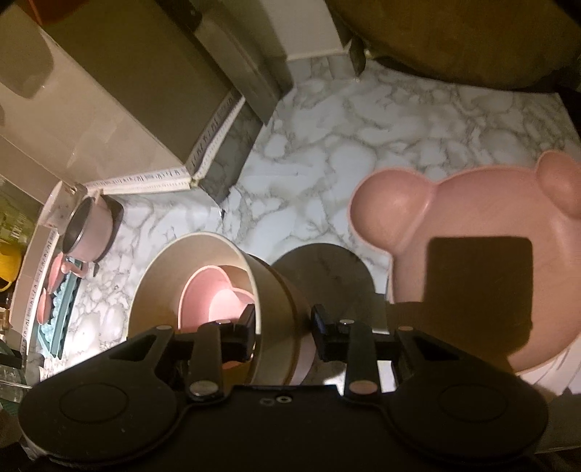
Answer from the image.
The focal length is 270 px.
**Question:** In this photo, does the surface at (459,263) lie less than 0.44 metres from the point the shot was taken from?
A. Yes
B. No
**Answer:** A.

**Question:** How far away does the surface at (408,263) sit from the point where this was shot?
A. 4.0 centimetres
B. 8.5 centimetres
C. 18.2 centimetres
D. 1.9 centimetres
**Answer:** C.

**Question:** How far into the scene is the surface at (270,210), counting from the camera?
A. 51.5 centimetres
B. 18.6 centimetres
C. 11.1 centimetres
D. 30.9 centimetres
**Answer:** D.

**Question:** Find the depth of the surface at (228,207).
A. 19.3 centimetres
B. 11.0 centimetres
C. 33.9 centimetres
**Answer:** C.

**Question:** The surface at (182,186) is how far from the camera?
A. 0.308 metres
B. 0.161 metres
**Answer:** A.

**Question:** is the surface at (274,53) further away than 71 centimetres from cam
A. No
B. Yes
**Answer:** A.

